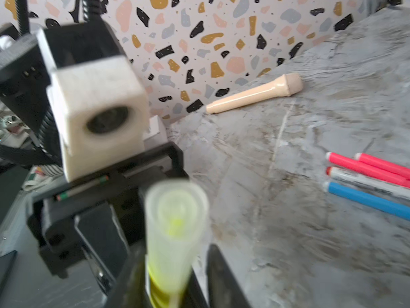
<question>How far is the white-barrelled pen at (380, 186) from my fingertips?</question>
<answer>About 347 millimetres from the white-barrelled pen at (380, 186).</answer>
